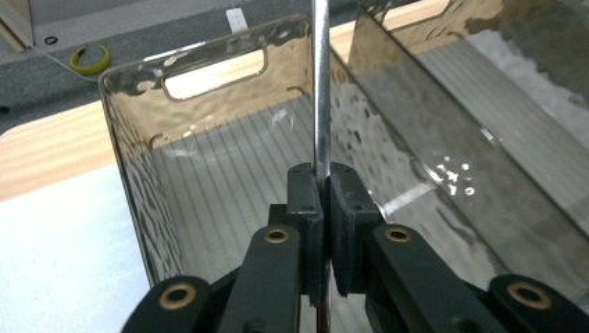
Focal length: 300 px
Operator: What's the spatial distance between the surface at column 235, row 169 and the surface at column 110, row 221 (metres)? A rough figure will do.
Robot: 0.10 metres
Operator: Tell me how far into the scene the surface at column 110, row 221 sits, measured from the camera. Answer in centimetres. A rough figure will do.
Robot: 22 centimetres
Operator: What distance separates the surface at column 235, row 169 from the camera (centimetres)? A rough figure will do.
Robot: 25 centimetres
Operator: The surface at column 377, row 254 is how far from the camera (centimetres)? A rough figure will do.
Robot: 7 centimetres
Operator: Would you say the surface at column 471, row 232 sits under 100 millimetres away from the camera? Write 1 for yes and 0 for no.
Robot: 0
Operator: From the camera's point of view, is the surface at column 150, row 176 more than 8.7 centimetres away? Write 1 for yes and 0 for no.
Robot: 1
